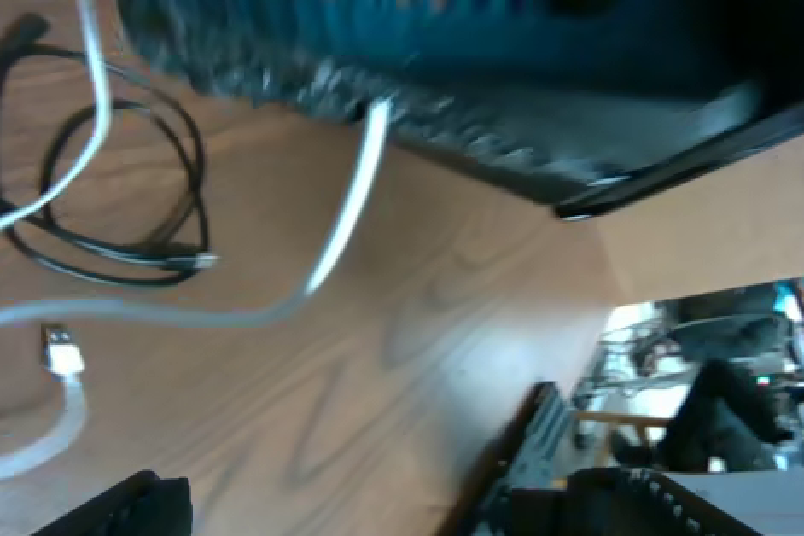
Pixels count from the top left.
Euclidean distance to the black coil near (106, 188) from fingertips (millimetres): 326
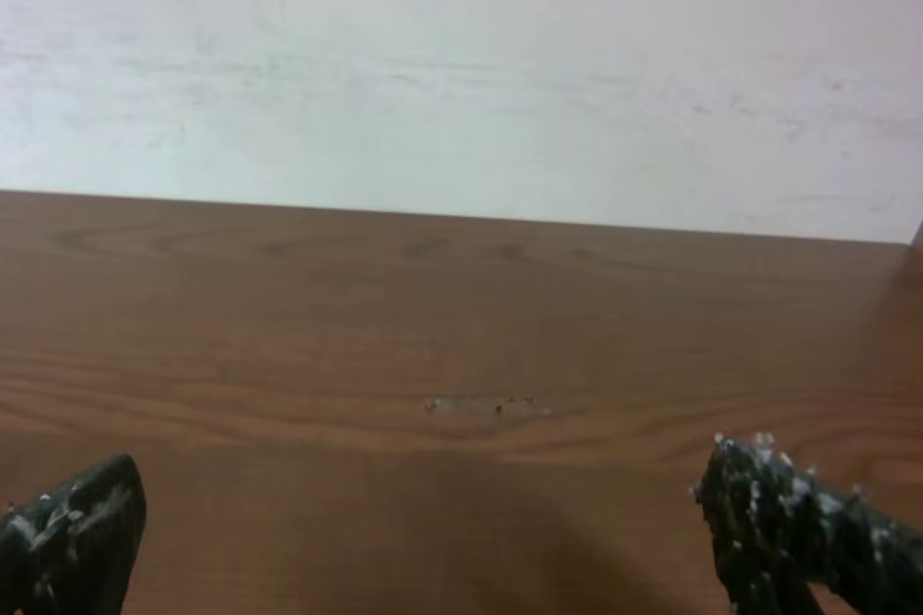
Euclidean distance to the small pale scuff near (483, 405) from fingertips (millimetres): 273
